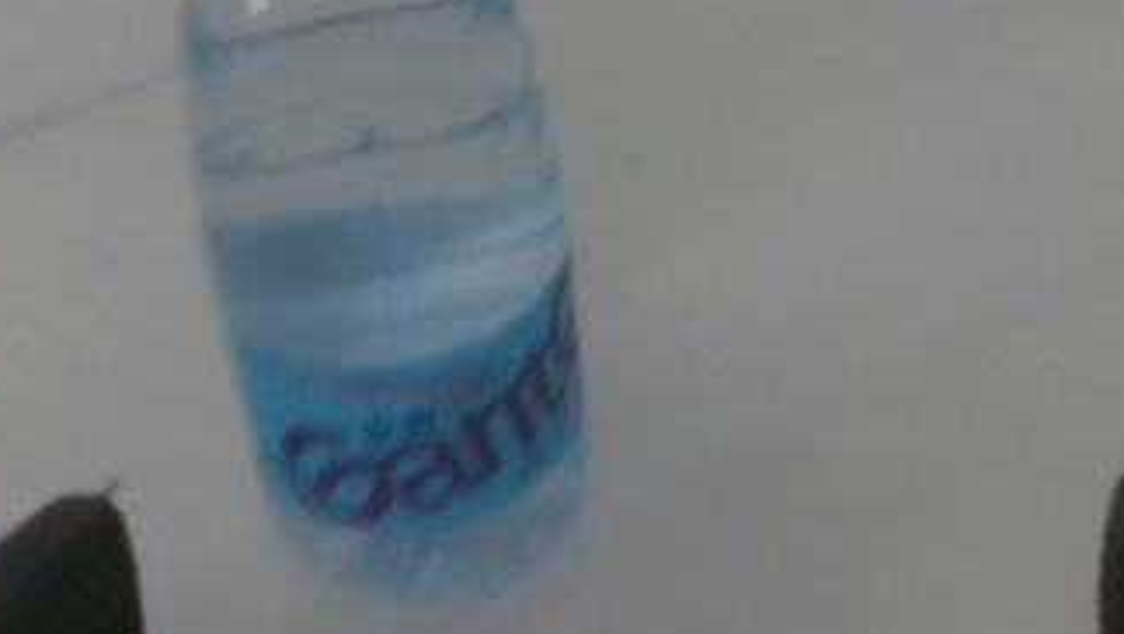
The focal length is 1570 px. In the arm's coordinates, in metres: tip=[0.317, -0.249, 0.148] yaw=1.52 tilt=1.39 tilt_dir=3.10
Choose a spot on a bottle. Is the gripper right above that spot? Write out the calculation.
Bottle: pixel (384, 161)
Going straight down, the gripper lands: below the picture
Offset right in the picture ~ -0.036 m
Offset up in the picture ~ 0.136 m
Picture right, in the arm's axes = (cos(yaw), sin(yaw)) = (cos(1.52), sin(1.52)) = (0.051, 0.999)
Picture up, in the arm's axes = (-sin(yaw), cos(yaw)) = (-0.999, 0.051)
Move = offset right * picture right + offset up * picture up = -0.036 * (0.051, 0.999) + 0.136 * (-0.999, 0.051) = (-0.138, -0.029) m
Target = tip + move = (0.317, -0.249) + (-0.138, -0.029) = (0.179, -0.278) m
Distance to move = sqrt((-0.138)**2 + (-0.029)**2) = 0.141 m
Lined up (within 0.02 m)? 0.141 >= 0.02, so no
